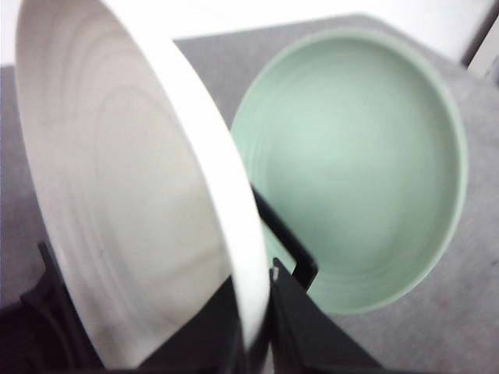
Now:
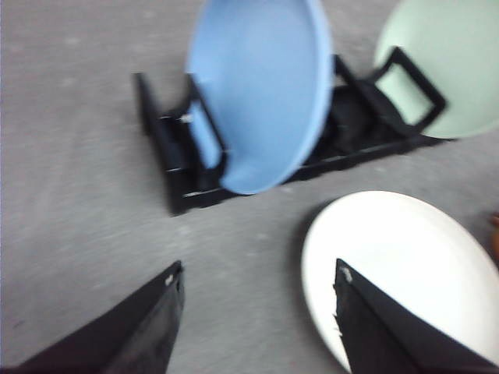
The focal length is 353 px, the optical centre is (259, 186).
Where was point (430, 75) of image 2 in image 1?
[294, 206]
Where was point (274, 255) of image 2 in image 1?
out of view
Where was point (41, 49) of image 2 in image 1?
out of view
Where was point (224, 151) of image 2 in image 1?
out of view
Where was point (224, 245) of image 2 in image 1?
out of view
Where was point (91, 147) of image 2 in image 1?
out of view
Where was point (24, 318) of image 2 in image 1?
out of view
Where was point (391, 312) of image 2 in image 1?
on the gripper
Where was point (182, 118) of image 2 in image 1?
out of view
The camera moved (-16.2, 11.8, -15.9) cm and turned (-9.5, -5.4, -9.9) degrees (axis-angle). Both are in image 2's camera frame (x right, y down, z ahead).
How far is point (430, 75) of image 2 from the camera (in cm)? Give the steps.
Same point in image 1: (294, 206)
Lens distortion: small
With the camera's turn undone = (294, 206) rotated by (9.5, 5.4, 9.9) degrees = (329, 156)
Shift in x = 329 − 430 = -101 px
Pixels from centre = 329 − 259 = 70 px
Depth = (focal length × move right − pixels from centre × move ahead) / shift = (353 × (-16.2) − 70 × (-15.9)) / (-101) = (-5718.6 − (-1113)) / (-101) = -4605.6 / (-101) = 45.6 cm
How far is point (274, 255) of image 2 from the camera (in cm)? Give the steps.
Same point in image 1: out of view, so can't triangulate
Depth by eye ≈ 35.6 cm
